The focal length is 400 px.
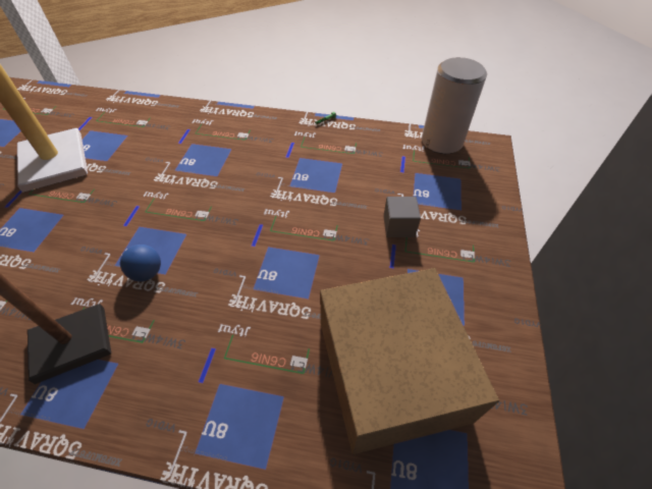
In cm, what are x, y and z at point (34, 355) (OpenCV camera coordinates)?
(-29.1, 11.0, 39.5)

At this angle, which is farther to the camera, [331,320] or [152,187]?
[152,187]

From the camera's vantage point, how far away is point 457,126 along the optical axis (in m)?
0.568

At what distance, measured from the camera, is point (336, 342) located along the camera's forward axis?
34.6 centimetres

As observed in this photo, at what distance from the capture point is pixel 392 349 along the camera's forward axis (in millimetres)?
342

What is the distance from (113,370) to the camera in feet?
1.317

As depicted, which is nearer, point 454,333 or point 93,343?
point 454,333

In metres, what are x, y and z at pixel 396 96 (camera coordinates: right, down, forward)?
(0.375, -0.786, 2.103)

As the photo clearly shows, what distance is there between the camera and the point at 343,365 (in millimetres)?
334

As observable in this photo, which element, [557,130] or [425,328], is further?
[557,130]

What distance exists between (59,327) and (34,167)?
30.4cm

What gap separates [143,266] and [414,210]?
1.053ft

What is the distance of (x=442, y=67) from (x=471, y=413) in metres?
0.430

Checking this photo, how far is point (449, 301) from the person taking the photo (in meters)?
0.372

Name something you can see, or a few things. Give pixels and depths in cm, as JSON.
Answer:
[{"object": "ball", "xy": [140, 263], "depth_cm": 43.7}, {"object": "cube", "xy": [401, 216], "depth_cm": 48.1}, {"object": "can", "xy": [452, 104], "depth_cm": 54.1}, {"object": "box", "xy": [401, 360], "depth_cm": 33.7}]

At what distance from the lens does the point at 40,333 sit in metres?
0.409

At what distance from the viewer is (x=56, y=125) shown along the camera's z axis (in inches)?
25.63

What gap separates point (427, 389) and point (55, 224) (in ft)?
1.642
